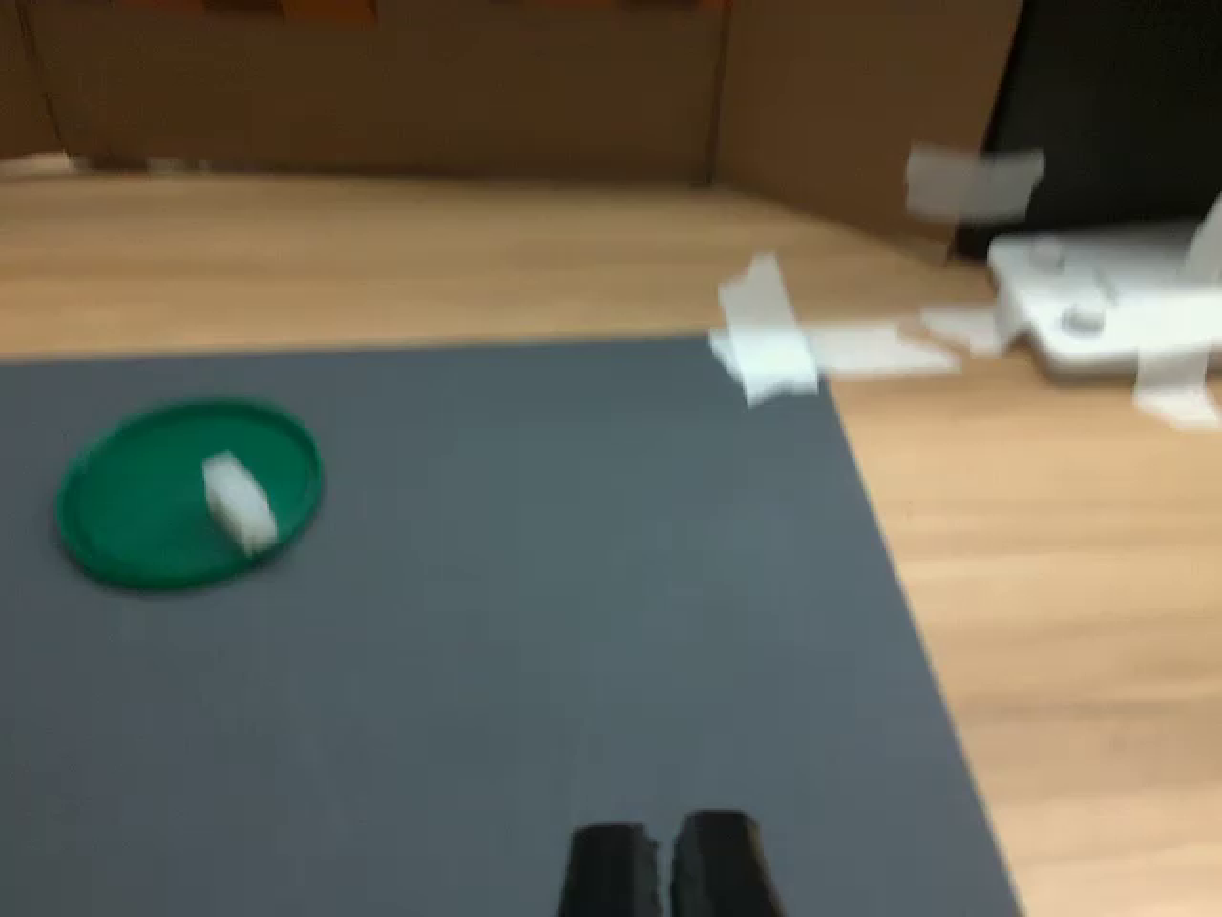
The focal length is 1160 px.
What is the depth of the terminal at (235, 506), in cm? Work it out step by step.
Real size ≈ 1.8 cm
Edge pixels: (217, 519), (262, 487)
Size in pixels = √((262 − 217)² + (519 − 487)²) = 55 px
Depth = focal length × real size / size in pixels = 1160 × 1.8 / 55 = 38.0 cm
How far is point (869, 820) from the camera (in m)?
0.329
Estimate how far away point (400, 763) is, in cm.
33.7
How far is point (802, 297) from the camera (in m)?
0.508
